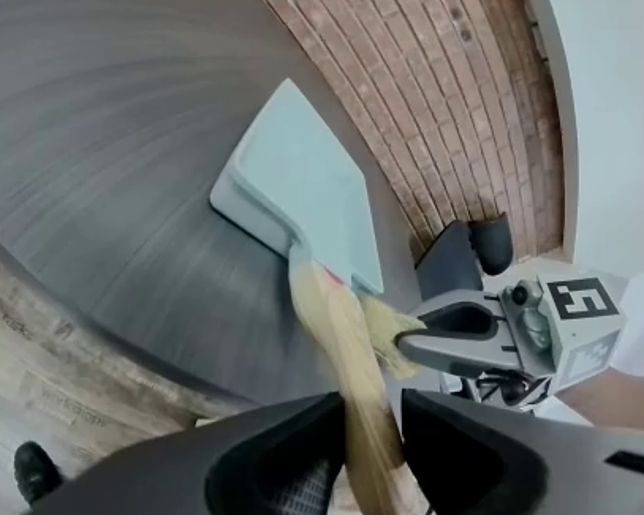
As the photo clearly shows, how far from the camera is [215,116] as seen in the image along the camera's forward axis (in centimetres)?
17.3

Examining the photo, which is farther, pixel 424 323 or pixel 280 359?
pixel 424 323

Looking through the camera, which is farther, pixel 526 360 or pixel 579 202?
pixel 579 202

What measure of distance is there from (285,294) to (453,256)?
838mm

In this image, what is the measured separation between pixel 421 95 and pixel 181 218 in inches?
31.20

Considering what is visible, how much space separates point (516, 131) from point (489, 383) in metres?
0.890

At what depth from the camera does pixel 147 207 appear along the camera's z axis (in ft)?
0.345

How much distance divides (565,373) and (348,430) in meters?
0.175

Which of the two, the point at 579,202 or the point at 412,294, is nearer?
the point at 412,294

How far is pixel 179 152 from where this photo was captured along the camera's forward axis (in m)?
0.133

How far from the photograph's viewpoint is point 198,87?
167 mm

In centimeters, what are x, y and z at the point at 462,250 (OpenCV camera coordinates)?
(54.4, -3.6, 82.8)

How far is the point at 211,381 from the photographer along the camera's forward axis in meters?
0.095

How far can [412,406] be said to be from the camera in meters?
0.078

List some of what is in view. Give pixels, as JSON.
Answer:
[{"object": "pan", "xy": [307, 187]}]

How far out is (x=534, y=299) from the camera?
15.1cm

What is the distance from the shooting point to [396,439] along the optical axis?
0.080 m

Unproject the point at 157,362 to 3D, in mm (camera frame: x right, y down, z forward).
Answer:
(-66, 39, 83)
